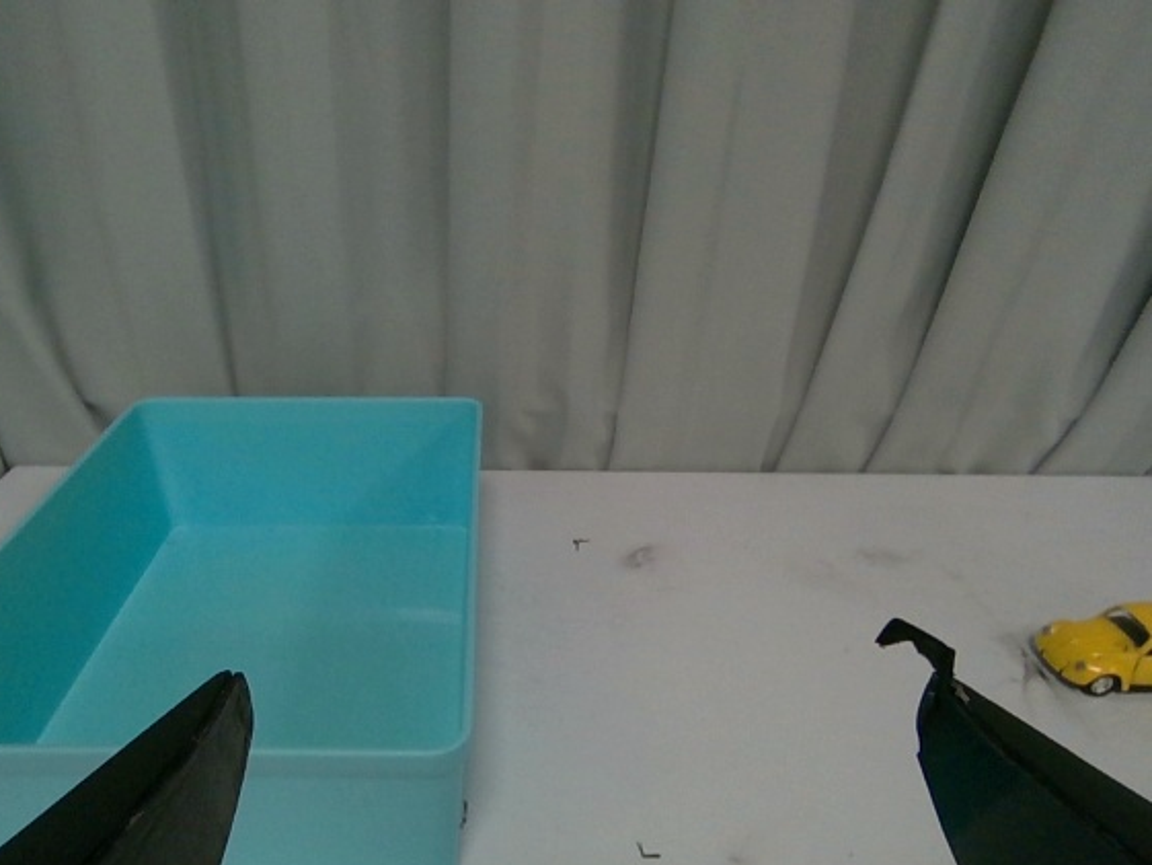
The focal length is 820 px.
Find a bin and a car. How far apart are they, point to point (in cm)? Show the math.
Bin: at (352, 822), depth ≈ 32.0 cm
Car: at (1101, 650), depth ≈ 46.3 cm
Difference in the image plane ≈ 40.5 cm
Depth difference = 46.3 − 32.0 = 14.3 cm
Total distance = √(difference in the image plane² + depth difference²) = √(40.5² + 14.3²) = 43.0 cm
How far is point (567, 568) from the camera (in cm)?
57.9
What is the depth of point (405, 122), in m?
0.52
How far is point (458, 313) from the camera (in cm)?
58.5
